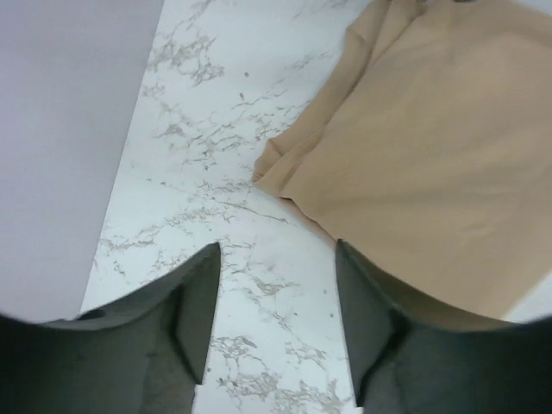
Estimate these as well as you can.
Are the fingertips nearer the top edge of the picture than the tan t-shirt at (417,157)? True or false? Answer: false
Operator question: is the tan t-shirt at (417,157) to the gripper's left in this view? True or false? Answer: false
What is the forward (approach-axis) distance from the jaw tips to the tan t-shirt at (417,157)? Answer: 5.1 inches
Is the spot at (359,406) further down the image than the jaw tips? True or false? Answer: true
